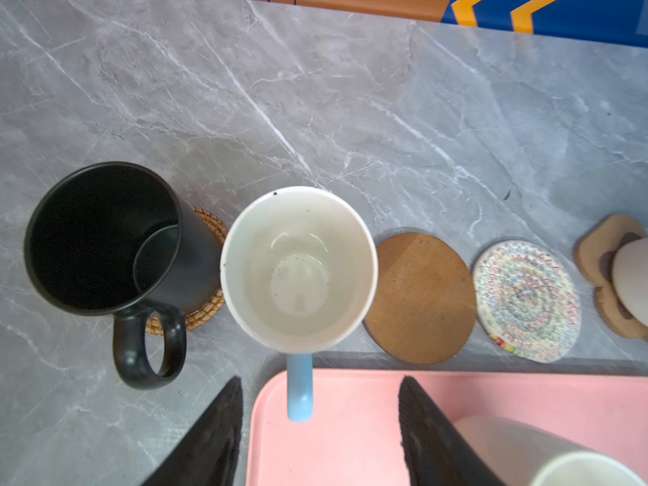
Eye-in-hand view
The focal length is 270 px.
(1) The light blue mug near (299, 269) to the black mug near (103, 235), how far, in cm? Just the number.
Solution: 14.3
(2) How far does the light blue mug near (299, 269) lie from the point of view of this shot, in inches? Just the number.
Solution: 9.5
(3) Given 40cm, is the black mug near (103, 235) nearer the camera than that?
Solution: Yes.
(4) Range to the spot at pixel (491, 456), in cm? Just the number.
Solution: 15.8
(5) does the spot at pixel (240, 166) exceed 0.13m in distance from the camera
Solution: Yes.
